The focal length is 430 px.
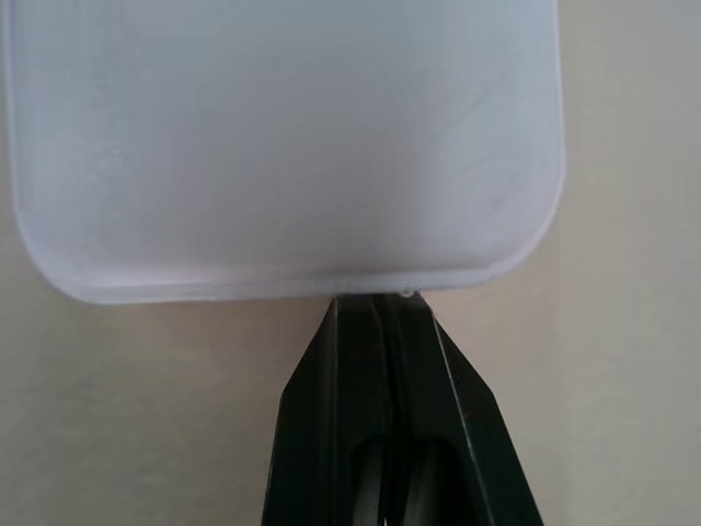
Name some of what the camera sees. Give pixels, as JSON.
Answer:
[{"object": "box", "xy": [285, 141]}]

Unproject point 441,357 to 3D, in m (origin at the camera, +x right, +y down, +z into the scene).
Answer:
(0.015, 0.014, 0.065)

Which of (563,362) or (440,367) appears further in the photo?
(563,362)

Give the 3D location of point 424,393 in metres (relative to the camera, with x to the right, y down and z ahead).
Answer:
(0.011, 0.018, 0.060)

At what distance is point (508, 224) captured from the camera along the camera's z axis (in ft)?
0.29

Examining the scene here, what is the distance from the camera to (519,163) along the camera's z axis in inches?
3.56

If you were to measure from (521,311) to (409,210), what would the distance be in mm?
39

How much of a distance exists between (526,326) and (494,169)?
0.123 ft

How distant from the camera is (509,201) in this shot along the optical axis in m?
0.09

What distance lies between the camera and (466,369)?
65 millimetres

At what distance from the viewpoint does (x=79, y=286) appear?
8.5 centimetres

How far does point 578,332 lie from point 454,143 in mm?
57

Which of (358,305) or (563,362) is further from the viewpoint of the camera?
(563,362)

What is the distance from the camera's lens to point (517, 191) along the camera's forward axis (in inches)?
3.55

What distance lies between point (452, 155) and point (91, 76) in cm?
7.8

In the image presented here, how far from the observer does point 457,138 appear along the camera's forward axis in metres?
0.09

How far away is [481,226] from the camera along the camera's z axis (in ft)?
0.29
